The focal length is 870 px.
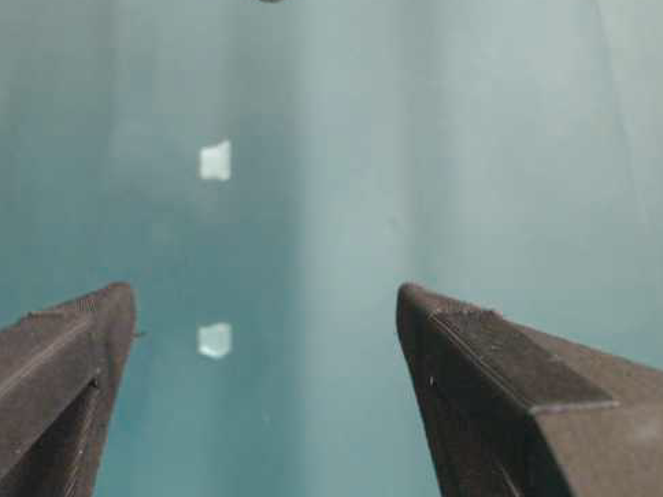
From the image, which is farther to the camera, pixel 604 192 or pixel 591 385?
pixel 604 192

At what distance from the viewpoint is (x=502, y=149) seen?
335mm

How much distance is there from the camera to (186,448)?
27.1cm

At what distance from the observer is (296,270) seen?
30.2 centimetres

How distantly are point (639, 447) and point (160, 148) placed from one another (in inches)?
9.86

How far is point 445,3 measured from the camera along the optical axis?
1.195ft

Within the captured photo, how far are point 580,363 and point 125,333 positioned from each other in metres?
0.08

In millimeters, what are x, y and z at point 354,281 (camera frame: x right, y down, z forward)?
(8, 11, 303)

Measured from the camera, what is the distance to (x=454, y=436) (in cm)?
13.7

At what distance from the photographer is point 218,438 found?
0.27 meters

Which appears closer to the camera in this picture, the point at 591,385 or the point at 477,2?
the point at 591,385

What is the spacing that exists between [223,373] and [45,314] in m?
0.15

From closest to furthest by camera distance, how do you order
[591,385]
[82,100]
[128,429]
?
[591,385]
[128,429]
[82,100]

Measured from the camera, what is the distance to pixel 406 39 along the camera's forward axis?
35.3 centimetres

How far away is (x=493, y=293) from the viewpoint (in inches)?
12.11

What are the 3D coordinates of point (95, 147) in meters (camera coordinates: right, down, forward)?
(-0.086, -0.037, 0.313)

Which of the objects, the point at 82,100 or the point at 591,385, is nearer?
the point at 591,385

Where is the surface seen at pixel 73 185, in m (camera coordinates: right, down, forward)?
(-0.091, -0.022, 0.305)

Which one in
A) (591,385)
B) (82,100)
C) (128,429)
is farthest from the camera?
(82,100)

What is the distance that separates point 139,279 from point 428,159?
0.381ft

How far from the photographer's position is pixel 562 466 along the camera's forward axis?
0.301 ft

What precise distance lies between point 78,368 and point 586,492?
78 millimetres

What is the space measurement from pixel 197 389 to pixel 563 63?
0.20 m
